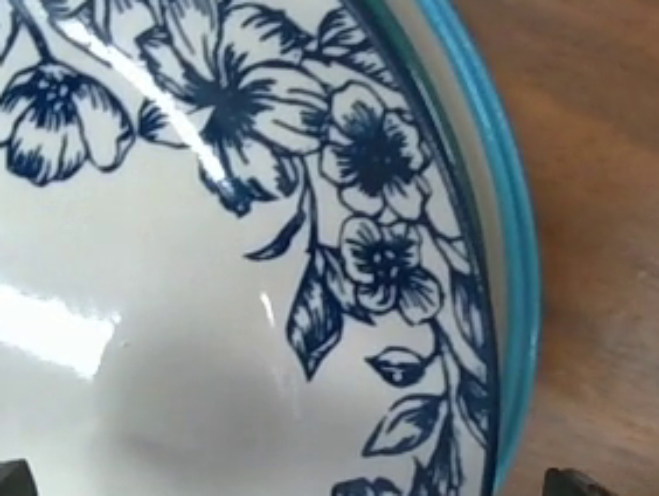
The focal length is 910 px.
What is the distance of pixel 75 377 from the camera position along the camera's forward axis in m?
0.170

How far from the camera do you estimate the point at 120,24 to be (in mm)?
154

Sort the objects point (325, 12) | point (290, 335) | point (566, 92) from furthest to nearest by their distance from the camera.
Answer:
point (566, 92)
point (290, 335)
point (325, 12)

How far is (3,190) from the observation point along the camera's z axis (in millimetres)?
163

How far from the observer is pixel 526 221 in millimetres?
164

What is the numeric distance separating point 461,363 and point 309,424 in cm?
3.3

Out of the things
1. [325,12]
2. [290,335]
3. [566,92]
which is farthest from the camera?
[566,92]

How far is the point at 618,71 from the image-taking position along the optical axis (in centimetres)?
18.0

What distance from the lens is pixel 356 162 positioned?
0.149 m

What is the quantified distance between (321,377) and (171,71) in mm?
58

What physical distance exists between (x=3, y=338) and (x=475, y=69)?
0.322 feet

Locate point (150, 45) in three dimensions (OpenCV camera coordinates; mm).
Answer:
(-30, -33, 155)

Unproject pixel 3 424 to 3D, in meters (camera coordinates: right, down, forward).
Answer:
(-0.063, 0.034, 0.173)

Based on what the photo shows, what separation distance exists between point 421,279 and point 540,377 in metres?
0.062

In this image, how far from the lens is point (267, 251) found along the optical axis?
6.29 inches

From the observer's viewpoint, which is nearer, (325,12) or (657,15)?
(325,12)

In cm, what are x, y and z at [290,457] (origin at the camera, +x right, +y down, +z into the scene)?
(-0.7, 3.9, 16.6)

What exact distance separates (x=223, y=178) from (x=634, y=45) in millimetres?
84

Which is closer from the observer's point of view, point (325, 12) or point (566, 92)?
point (325, 12)

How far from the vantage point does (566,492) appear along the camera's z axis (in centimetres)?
13.1

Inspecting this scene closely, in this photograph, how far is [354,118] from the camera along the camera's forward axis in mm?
145

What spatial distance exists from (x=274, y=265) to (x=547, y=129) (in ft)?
0.210

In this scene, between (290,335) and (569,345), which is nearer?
(290,335)
